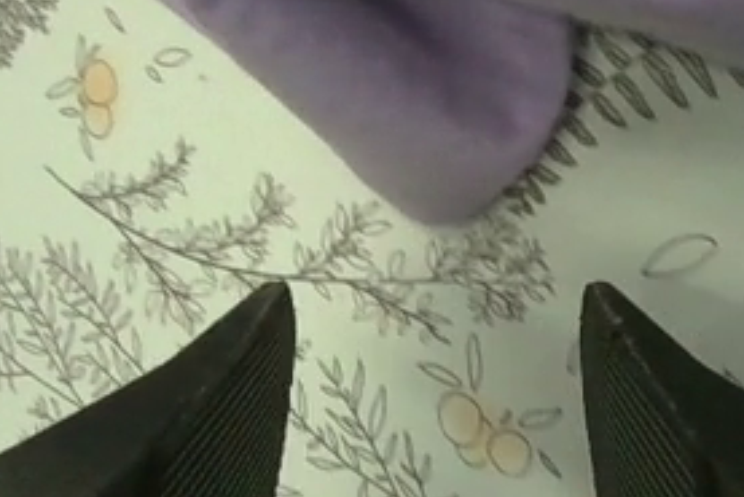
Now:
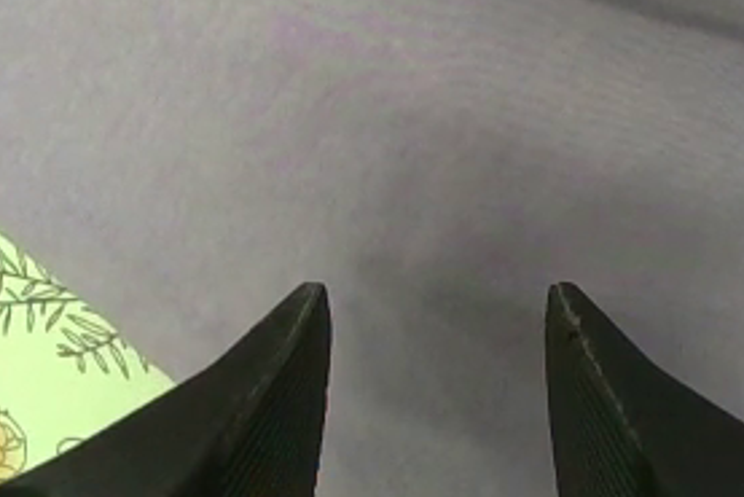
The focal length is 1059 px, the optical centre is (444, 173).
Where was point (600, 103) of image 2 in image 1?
out of view
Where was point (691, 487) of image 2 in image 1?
on the gripper
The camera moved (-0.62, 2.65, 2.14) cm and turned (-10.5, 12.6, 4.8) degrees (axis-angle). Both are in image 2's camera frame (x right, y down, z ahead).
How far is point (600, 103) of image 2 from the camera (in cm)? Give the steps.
Match in image 1: out of view, so can't triangulate
Estimated depth ≈ 14.9 cm
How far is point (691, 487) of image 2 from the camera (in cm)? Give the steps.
Match in image 1: it moves with the camera, so can't triangulate
Estimated depth ≈ 7.8 cm
